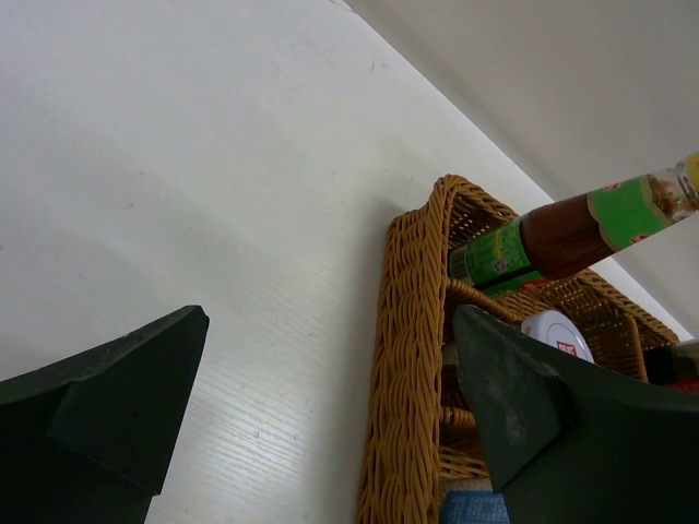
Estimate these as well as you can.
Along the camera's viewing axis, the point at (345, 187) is 35 centimetres out.
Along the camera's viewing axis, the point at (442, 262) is 28 centimetres out.
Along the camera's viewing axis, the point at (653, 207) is 24 centimetres out.
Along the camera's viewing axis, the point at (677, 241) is 61 centimetres out.
